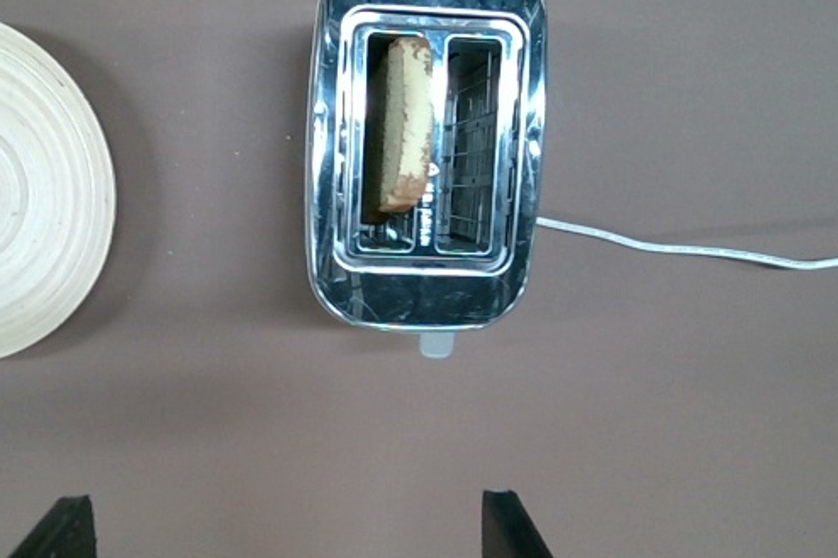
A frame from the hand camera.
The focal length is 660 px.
shift to point the jaws at the toaster located at (424, 119):
7cm right, 12cm up.
approach-axis distance from fingertips to the toaster located at (424, 119):
23cm.
